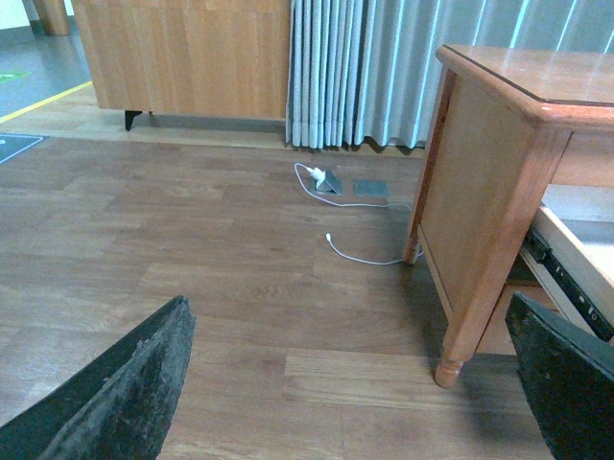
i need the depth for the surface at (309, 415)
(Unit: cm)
64.7
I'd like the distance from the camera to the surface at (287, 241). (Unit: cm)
108.2
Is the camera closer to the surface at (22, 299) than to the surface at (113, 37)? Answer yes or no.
yes
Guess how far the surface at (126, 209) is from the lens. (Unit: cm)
118.8
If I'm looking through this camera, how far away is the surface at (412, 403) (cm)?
67.0
